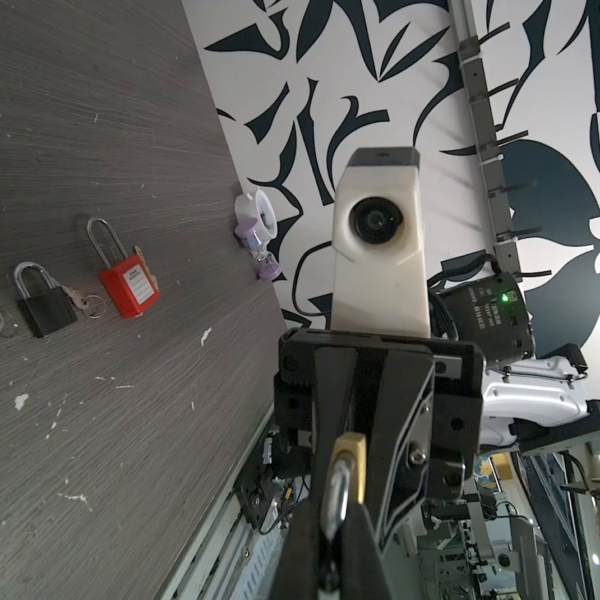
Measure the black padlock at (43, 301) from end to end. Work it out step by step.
Actual span ≈ 5.3 cm
Edge pixels: (23, 262), (57, 329)
Span in the image = √((57 - 23)² + (329 - 262)²) = 75 px
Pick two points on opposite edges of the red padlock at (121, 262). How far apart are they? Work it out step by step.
Actual span ≈ 4.3 cm
Edge pixels: (98, 274), (141, 253)
Span in the image = √((141 - 98)² + (274 - 253)²) = 48 px
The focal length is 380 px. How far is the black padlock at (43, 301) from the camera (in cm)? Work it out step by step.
Depth = focal length · actual span / span in the image = 380 · 5.3 / 75 = 26.9 cm
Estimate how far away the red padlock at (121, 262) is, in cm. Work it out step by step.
Depth = focal length · actual span / span in the image = 380 · 4.3 / 48 = 34.0 cm
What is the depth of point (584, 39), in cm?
61.1
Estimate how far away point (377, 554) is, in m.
0.07
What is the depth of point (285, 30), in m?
0.68
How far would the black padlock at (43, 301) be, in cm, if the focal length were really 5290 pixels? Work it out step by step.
Depth = focal length · actual span / span in the image = 5290 · 5.3 / 75 = 373.8 cm
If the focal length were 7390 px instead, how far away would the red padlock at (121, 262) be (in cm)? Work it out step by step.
Depth = focal length · actual span / span in the image = 7390 · 4.3 / 48 = 662.0 cm
